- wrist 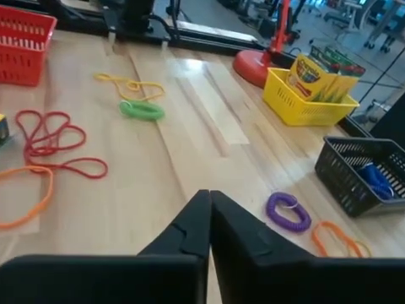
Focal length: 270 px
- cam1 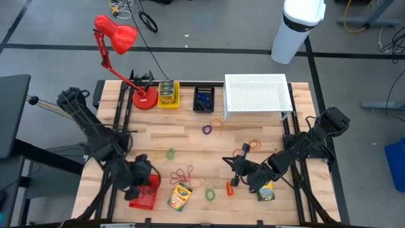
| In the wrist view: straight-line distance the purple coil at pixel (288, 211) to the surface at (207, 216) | 272 millimetres |
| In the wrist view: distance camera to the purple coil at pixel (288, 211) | 328 millimetres |
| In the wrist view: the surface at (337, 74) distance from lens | 462 millimetres |
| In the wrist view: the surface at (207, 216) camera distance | 81 millimetres |
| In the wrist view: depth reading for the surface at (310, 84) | 473 millimetres |
